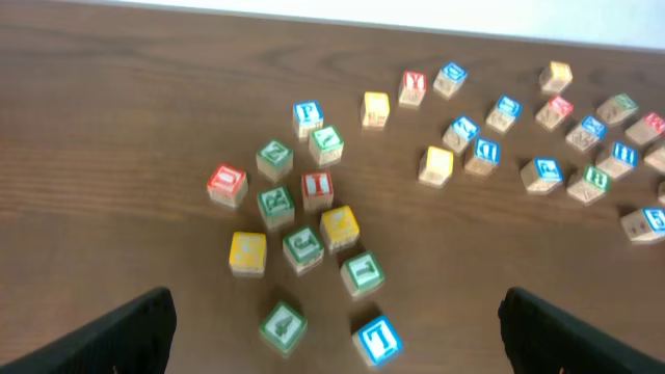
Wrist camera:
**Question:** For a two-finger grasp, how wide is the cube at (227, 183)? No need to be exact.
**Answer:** About 4 cm.

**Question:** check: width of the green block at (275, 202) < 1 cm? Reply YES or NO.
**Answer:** NO.

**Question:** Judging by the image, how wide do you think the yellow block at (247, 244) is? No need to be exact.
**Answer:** About 3 cm.

